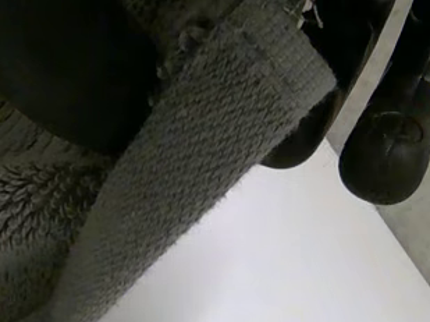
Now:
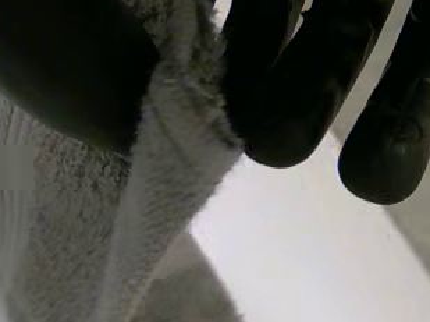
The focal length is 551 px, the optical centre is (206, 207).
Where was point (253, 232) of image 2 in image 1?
[288, 296]
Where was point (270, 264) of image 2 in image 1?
out of view
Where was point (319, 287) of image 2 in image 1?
out of view
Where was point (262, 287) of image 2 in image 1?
out of view
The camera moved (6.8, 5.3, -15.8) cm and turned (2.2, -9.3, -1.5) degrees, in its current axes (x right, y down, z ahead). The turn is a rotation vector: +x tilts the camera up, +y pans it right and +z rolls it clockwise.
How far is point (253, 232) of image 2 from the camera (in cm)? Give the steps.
Match in image 1: (288, 296)
Lens distortion: small
Without the rotation = (288, 296) rotated by (-2.2, 9.3, 1.5) degrees = (381, 325)
Disparity in x = 381 − 253 = 128 px
Pixels from centre = 381 − 206 = 175 px
Depth = (focal length × move right − pixels from centre × move ahead) / disparity = (551 × 6.8 − 175 × (-15.8)) / 128 = (3746.8 − (-2765)) / 128 = 6511.8 / 128 = 50.9 cm
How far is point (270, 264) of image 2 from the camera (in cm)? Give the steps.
Match in image 1: out of view, so can't triangulate
Estimated depth ≈ 50.0 cm
